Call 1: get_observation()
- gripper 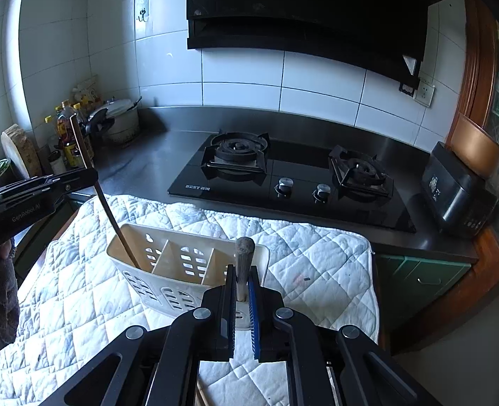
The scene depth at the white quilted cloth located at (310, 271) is 38.3 centimeters.
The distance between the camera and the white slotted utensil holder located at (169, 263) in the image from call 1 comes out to 27.1 centimeters.
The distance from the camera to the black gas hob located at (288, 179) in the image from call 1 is 60.2 centimeters.
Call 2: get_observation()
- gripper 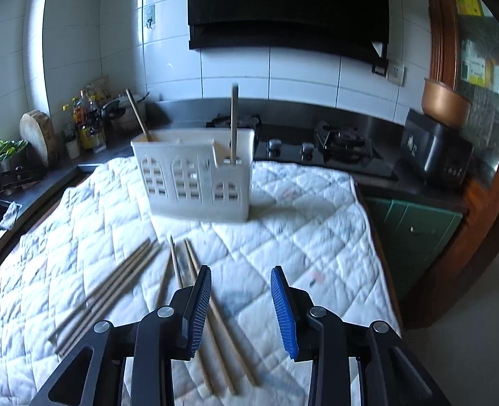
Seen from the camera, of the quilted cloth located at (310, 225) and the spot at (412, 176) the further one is the spot at (412, 176).
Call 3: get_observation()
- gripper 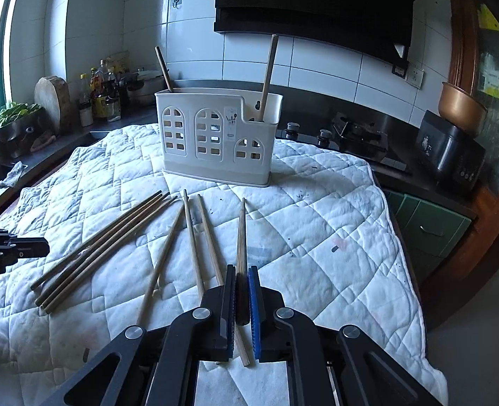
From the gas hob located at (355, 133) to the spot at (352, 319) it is 71.1 centimeters.
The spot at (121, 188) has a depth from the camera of 32.3 centimeters.
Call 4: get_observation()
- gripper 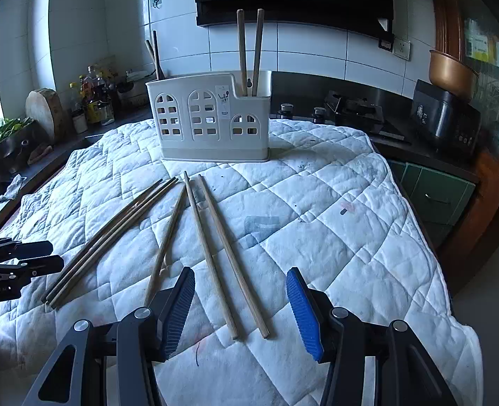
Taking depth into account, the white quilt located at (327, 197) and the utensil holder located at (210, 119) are 20.4 centimeters apart.
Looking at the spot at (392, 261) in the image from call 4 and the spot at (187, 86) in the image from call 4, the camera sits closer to the spot at (392, 261) in the image from call 4.
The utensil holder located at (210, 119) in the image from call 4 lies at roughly 30.9 centimeters from the camera.
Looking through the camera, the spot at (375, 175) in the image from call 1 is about 63.9 centimeters away.
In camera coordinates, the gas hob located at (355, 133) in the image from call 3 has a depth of 70.8 centimeters.
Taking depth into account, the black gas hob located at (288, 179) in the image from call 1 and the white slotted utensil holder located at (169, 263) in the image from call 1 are 42.4 centimeters apart.
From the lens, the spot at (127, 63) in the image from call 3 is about 95.2 centimeters away.
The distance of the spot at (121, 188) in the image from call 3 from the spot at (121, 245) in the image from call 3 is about 14.0 centimeters.
